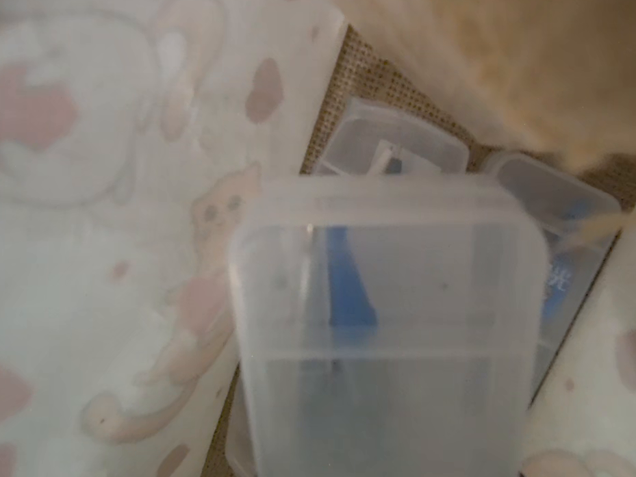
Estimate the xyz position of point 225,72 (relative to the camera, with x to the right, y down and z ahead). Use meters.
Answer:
(-0.018, -0.032, 0.099)

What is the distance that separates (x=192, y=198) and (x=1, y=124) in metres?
0.04

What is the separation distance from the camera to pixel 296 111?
0.13m

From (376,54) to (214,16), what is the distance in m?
0.06

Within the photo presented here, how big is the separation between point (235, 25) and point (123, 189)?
0.122 ft

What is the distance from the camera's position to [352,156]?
13.7 centimetres

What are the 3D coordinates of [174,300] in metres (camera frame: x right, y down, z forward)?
(-0.033, 0.014, 0.118)

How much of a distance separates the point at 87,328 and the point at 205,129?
44 mm

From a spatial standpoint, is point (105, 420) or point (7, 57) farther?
point (105, 420)

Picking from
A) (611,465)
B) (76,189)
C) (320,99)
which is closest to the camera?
(76,189)

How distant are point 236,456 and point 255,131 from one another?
0.366ft

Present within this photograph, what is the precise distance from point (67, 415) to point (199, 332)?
0.04m

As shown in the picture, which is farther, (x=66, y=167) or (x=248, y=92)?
(x=248, y=92)

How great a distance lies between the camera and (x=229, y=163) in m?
0.11

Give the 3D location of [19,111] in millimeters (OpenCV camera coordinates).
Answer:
(-39, -16, 68)

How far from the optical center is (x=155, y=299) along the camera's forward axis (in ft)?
0.37

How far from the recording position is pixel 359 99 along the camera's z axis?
0.13m

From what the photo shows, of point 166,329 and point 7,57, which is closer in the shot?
point 7,57

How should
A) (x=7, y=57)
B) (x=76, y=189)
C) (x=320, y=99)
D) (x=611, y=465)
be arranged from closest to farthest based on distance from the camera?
(x=7, y=57), (x=76, y=189), (x=611, y=465), (x=320, y=99)

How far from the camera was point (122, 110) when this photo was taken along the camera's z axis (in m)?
0.08

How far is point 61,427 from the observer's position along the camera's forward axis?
0.10 metres

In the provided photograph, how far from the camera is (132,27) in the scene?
7.6 centimetres

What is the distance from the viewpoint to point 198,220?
11.4 cm
